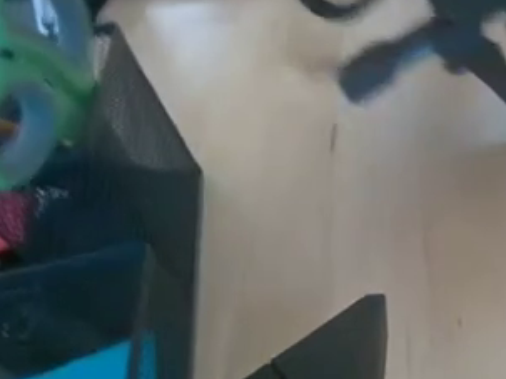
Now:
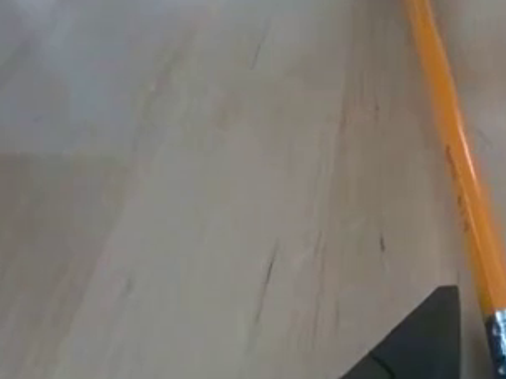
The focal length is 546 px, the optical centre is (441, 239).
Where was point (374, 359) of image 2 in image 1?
on the gripper
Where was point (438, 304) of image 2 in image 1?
on the gripper
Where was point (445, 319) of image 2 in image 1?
on the gripper
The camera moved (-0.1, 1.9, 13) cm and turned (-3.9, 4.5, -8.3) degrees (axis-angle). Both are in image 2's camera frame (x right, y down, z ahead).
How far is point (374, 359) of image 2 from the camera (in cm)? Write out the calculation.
Match in image 1: it moves with the camera, so can't triangulate
Depth by eye ≈ 7.6 cm
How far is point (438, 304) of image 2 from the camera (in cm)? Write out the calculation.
Match in image 1: it moves with the camera, so can't triangulate
Depth by eye ≈ 9.8 cm
